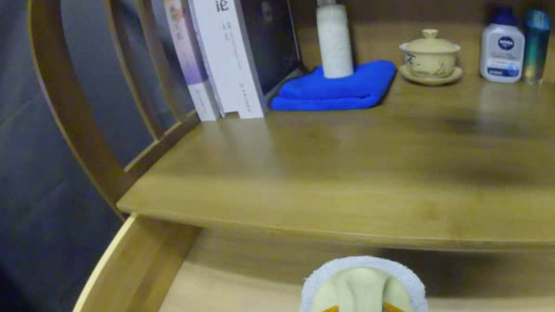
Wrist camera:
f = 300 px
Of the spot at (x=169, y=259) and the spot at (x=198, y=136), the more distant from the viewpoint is the spot at (x=198, y=136).
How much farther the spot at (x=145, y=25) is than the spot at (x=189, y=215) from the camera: 7.1 centimetres.
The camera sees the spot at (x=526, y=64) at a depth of 30.3 centimetres.
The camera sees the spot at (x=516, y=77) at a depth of 31.3 centimetres.
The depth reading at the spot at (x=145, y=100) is 33.4 centimetres.
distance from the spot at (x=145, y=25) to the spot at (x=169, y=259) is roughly 32.2 centimetres
